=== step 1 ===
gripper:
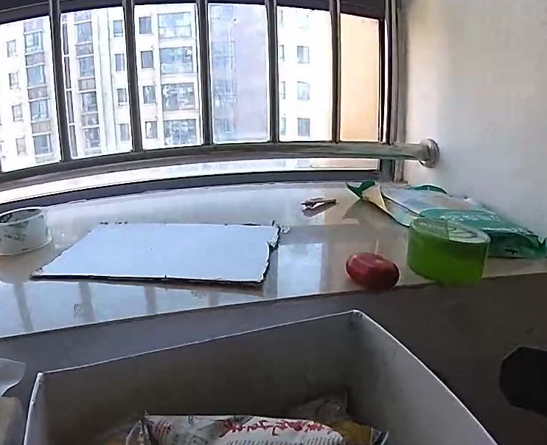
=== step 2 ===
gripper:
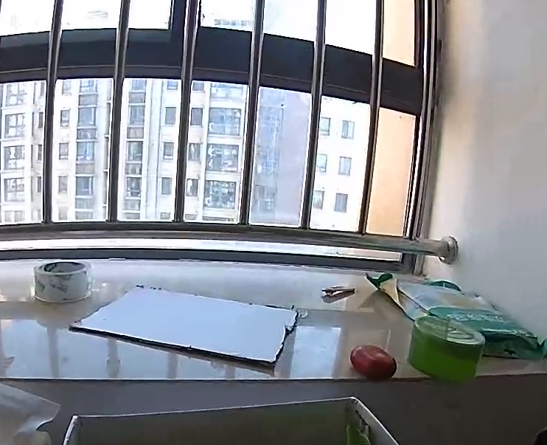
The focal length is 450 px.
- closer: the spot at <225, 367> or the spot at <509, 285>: spot at <225, 367>
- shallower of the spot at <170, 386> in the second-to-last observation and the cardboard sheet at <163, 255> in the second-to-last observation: spot at <170, 386> in the second-to-last observation
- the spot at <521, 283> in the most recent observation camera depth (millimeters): 780
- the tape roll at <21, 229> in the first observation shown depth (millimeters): 573
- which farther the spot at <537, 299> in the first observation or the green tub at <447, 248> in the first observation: spot at <537, 299> in the first observation
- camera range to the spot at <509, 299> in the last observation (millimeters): 808
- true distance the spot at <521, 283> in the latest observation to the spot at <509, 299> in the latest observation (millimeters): 47
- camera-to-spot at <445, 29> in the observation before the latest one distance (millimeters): 859
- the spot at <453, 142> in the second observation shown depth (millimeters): 1021
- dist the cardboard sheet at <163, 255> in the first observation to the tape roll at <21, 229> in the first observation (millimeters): 228
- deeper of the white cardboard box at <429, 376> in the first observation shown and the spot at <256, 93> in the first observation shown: spot at <256, 93> in the first observation shown
